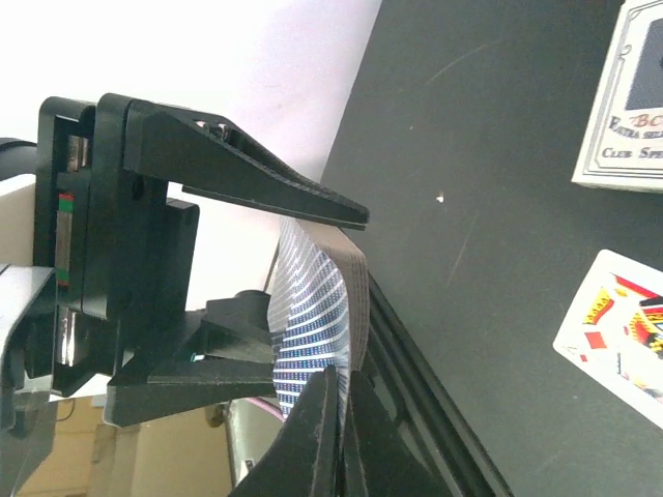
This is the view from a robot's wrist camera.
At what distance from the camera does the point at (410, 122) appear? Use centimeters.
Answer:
Maybe 38.6 cm.
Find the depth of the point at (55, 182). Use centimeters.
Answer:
12.2 cm, roughly.
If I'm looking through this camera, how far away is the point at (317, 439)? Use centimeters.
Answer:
About 6.5 cm.
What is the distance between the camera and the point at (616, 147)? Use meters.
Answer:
0.190 m from the camera.
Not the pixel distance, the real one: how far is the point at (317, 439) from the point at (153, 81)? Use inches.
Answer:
My estimate is 21.9 in.
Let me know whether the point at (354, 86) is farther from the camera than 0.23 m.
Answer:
yes
